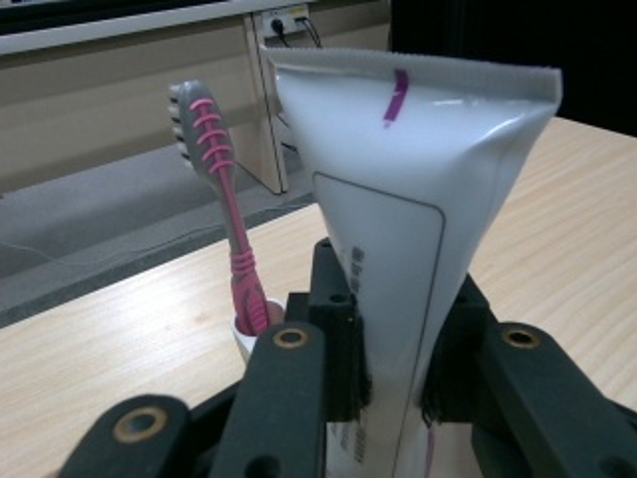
As the crow flies, the point at (176, 329) to the white toothpaste tube located at (411, 230) is 0.275 metres.
Of the white toothpaste tube located at (411, 230) and the point at (152, 136), the camera is farther from the point at (152, 136).
The point at (225, 249) has a depth from the camera of 0.383 metres.
Out of the point at (76, 84) and the point at (176, 329), closest to the camera is the point at (176, 329).
The point at (554, 212) has a depth from the camera of 0.369 metres.
